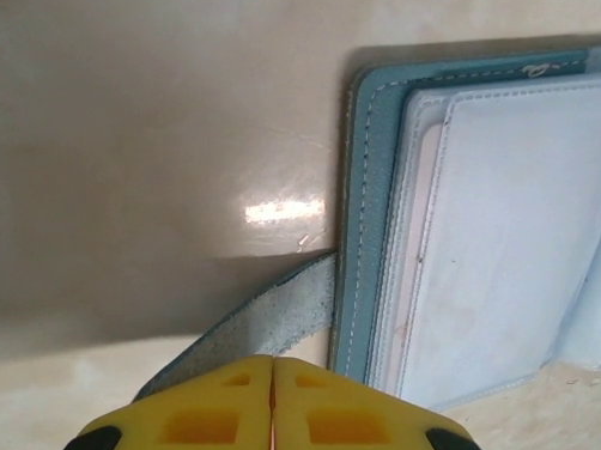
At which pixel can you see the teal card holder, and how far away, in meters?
(493, 227), 0.114 meters

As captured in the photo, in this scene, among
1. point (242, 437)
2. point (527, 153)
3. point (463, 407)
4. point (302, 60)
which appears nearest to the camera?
point (242, 437)

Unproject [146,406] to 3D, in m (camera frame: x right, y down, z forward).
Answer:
(-0.023, 0.027, 0.070)

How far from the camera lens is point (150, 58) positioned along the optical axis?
0.073 metres

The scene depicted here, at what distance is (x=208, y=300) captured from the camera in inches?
4.01

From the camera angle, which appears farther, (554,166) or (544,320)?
(544,320)

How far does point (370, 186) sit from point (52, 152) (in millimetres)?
61

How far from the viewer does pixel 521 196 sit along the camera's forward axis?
0.113m

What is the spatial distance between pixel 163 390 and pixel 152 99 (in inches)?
2.00

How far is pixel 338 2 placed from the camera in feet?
0.267

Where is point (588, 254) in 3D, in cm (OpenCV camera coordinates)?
(8.0, 0.8, 13.5)

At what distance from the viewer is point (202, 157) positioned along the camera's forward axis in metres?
0.085

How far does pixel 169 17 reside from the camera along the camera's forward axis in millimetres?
72

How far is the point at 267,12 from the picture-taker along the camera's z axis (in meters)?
0.077

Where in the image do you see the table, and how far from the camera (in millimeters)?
(111, 96), 74 millimeters

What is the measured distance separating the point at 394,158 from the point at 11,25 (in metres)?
0.071

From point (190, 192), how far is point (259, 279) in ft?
0.089

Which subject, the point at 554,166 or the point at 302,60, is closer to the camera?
the point at 302,60

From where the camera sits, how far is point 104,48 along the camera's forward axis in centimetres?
7.0
